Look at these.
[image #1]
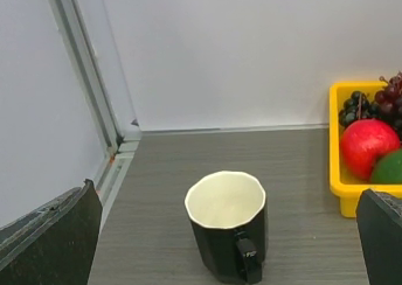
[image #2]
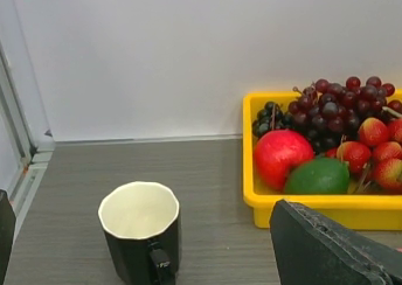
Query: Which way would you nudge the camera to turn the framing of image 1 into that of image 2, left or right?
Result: right
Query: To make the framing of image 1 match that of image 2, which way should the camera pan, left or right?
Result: right
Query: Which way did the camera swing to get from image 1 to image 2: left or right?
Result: right
